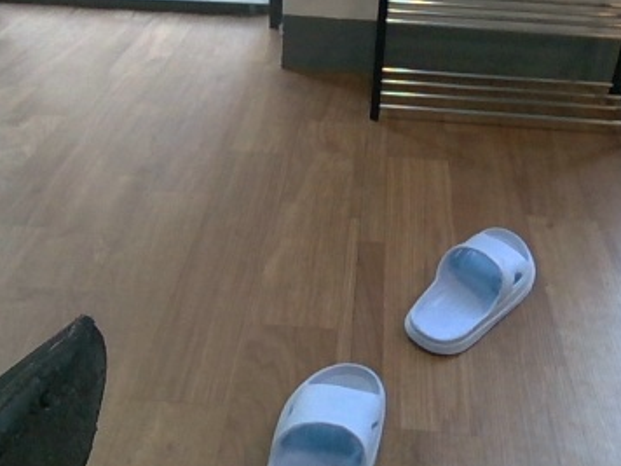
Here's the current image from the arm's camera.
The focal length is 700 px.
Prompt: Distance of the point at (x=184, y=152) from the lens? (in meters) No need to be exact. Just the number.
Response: 1.18

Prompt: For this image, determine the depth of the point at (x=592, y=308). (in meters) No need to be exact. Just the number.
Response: 0.86

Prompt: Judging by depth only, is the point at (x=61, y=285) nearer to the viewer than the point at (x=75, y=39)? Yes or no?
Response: Yes

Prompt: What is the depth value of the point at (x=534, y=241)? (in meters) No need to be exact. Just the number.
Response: 0.97

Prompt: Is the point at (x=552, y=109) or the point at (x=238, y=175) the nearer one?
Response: point at (x=238, y=175)

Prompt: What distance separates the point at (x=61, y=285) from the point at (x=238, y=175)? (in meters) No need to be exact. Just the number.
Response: 0.34

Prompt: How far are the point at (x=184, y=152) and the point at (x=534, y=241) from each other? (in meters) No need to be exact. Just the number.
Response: 0.58

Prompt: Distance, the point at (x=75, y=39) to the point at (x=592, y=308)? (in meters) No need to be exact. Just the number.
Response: 1.29

